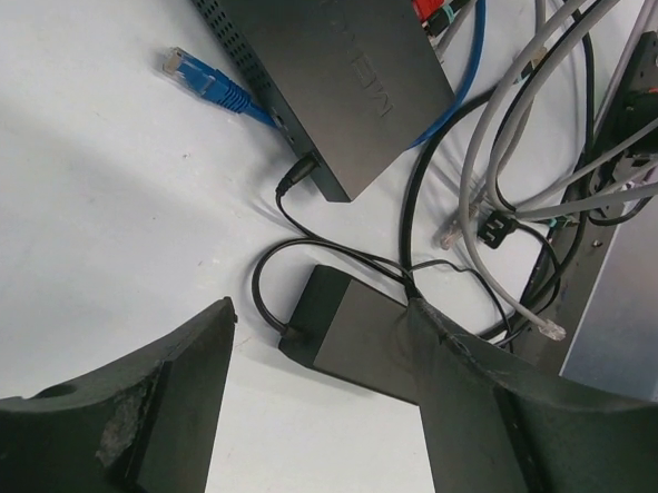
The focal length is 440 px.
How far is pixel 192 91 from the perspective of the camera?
214 mm

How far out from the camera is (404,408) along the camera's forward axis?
1.123 feet

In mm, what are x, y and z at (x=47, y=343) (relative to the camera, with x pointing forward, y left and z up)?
(192, 127, -44)

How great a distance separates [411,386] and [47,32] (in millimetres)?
270

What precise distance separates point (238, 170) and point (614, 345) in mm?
560

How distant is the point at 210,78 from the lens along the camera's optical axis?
8.01 inches

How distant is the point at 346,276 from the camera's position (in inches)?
9.70

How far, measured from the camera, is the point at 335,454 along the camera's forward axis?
306 millimetres

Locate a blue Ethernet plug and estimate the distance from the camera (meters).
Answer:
(203,79), 0.203 meters

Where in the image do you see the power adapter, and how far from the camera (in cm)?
(353, 337), 24.9 cm

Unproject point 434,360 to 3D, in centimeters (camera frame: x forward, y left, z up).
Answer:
(11.5, -2.8, -3.0)

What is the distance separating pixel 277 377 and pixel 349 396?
64 mm

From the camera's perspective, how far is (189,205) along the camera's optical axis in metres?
0.22

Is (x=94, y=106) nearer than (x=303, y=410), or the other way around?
(x=94, y=106)

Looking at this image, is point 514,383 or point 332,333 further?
point 332,333

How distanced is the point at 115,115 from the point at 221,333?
123 mm

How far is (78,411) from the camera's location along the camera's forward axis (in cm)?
6.0

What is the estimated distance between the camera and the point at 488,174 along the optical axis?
343 mm

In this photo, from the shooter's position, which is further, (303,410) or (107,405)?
(303,410)
